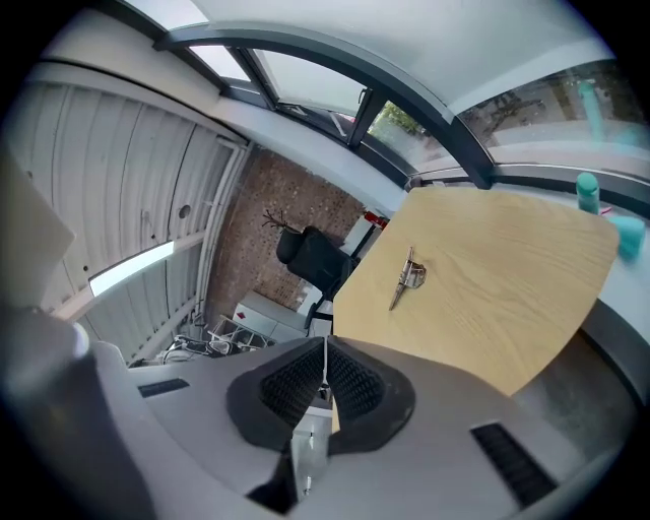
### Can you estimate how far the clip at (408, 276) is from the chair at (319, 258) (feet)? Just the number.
3.1

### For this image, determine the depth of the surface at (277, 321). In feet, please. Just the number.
9.4

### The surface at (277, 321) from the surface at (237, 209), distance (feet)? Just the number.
7.5

